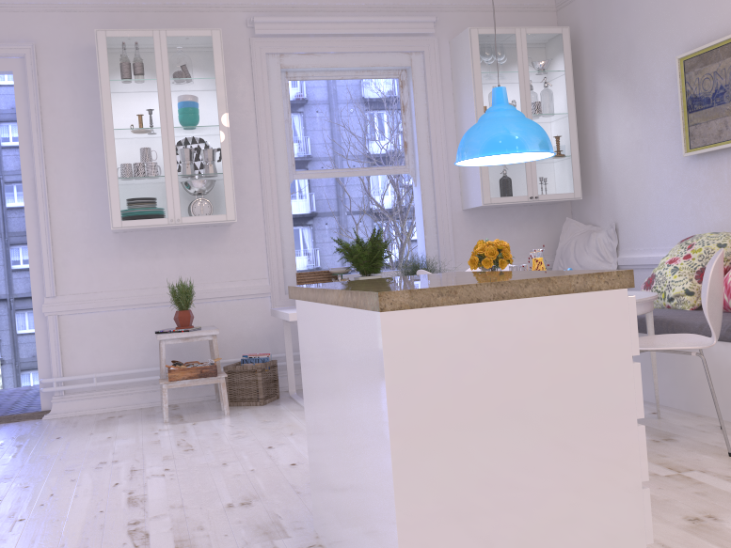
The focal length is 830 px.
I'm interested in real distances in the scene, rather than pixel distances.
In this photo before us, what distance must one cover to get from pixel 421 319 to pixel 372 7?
488 cm

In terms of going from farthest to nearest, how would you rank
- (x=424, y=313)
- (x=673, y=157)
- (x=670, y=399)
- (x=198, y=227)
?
1. (x=198, y=227)
2. (x=673, y=157)
3. (x=670, y=399)
4. (x=424, y=313)

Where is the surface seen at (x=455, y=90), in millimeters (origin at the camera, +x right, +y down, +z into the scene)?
(696, -1414, 6431)

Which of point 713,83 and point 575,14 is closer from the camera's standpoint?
point 713,83

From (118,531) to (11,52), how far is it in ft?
12.7

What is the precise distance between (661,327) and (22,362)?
6.80 meters

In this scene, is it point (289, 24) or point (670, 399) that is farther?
point (289, 24)

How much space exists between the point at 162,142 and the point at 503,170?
8.06ft

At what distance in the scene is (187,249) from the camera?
19.5 feet

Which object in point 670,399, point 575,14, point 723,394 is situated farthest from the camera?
point 575,14

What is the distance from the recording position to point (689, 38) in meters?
5.20

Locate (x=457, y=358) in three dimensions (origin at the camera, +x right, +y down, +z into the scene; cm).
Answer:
(21, 20, 193)

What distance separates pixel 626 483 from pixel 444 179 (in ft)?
15.1

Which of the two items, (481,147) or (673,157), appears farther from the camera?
(673,157)

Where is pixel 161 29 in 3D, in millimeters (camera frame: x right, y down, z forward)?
(-1357, -1625, 5526)

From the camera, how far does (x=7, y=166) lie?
8.74 metres

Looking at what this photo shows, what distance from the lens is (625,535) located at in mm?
2040

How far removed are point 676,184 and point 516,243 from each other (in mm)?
1489

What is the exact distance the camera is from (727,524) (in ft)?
8.59

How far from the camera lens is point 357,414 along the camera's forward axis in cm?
216

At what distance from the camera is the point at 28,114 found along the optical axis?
571 cm

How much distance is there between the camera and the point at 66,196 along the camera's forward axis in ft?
18.8

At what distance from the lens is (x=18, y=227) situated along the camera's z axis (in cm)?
876
